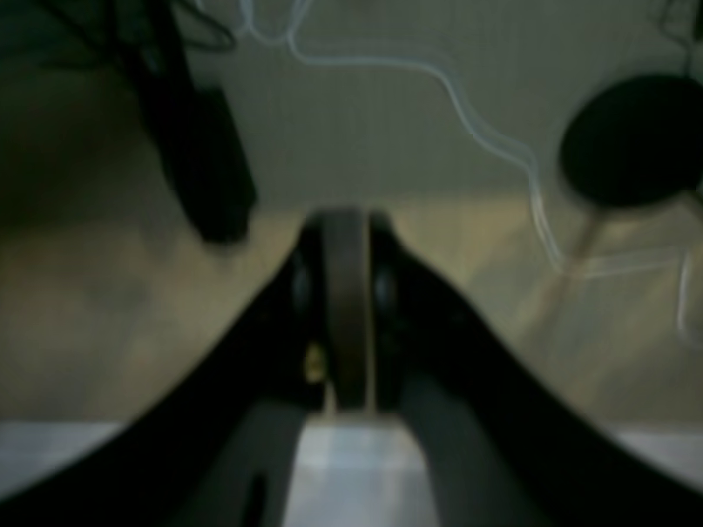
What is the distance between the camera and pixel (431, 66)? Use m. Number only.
0.268

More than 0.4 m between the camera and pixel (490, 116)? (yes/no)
no

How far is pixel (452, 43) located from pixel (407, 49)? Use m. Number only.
0.024

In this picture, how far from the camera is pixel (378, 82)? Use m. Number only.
0.274

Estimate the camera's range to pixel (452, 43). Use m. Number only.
0.261

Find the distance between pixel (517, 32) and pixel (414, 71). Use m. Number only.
0.057

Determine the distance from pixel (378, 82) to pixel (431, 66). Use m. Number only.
0.030

